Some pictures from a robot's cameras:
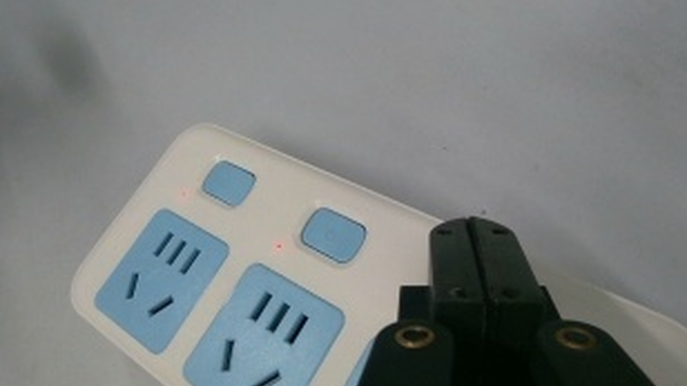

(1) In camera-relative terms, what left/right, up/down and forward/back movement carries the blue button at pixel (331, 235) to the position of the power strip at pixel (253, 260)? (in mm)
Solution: 22 mm to the left, then 7 mm down, then 4 mm forward
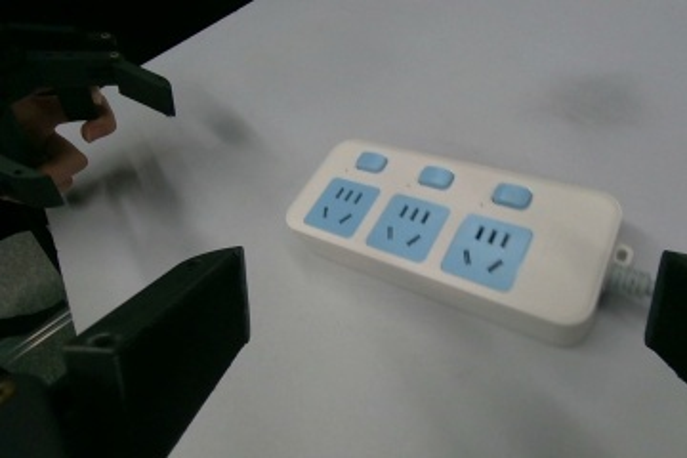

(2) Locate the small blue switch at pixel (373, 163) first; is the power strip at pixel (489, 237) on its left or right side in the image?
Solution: right
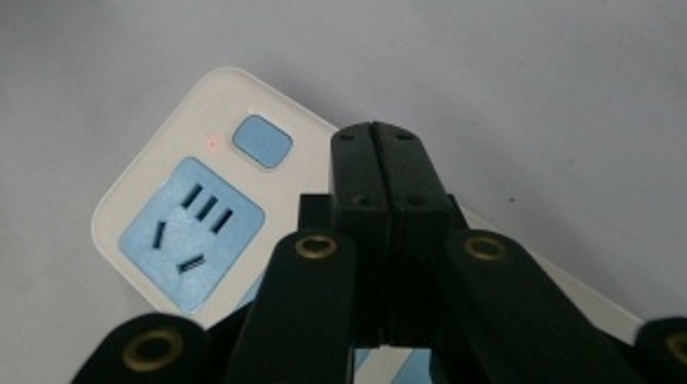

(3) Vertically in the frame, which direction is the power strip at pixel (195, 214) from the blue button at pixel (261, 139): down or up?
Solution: down
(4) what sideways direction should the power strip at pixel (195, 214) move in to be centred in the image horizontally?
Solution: right
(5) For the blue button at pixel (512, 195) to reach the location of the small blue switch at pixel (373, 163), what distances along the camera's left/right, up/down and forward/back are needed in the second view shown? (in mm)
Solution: 71 mm to the left, then 22 mm up, then 36 mm forward
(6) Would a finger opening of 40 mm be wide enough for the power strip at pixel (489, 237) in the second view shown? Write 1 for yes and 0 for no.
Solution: 0
